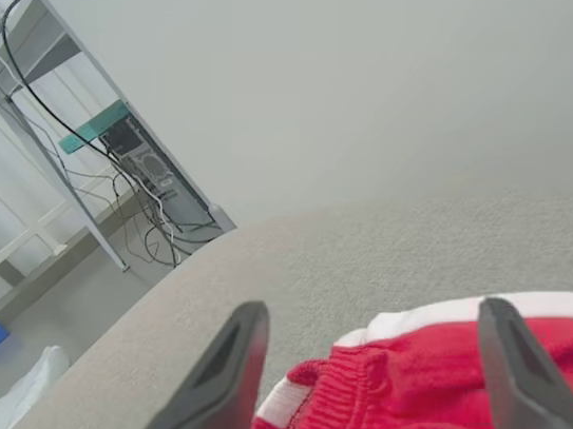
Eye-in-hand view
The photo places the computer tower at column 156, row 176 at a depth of 1.54 m.
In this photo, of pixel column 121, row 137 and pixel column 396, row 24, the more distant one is pixel column 121, row 137.
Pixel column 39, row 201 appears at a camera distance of 2.34 m.
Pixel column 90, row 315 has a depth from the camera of 1.91 m.
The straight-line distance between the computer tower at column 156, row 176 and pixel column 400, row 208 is 1.24 m.
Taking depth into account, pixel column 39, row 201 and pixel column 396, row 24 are 2.06 m apart.
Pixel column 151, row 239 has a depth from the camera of 1.85 m.
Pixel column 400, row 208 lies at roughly 0.39 m from the camera.
